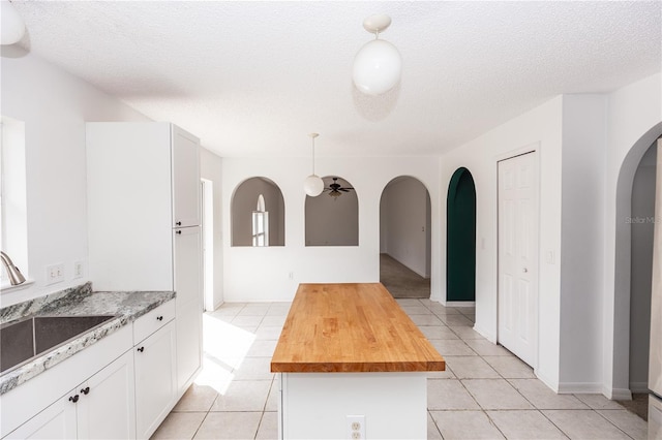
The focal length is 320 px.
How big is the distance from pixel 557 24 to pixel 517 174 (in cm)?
189

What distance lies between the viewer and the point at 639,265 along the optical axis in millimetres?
2658

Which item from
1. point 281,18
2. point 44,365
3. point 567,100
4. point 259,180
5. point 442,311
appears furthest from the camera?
point 259,180

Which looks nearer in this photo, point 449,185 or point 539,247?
point 539,247

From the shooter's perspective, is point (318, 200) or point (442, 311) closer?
point (442, 311)

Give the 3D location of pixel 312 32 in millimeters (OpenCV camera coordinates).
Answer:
(-97, -1007, 1705)

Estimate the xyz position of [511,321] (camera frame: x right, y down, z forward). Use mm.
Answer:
(1959, 1106, 3449)

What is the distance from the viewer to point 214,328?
166 inches

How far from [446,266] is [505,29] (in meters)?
4.08

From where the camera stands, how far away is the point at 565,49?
1.90 metres

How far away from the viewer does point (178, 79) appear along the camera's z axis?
2.30 meters

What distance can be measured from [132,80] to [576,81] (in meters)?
3.27

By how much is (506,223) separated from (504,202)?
234 mm

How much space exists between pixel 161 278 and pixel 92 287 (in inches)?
20.1

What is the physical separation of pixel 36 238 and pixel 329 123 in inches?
102

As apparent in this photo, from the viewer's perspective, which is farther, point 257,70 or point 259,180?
point 259,180

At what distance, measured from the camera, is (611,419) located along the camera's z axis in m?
2.34

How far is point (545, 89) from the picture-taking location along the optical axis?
99.4 inches

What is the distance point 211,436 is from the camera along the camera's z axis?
2176 mm

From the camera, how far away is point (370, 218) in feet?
17.9

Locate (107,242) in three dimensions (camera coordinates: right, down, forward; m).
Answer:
(-1.64, 0.16, 2.33)

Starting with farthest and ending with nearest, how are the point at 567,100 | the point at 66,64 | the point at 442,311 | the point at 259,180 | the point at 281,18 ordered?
the point at 259,180
the point at 442,311
the point at 567,100
the point at 66,64
the point at 281,18

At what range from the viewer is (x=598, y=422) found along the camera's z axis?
2.31 metres
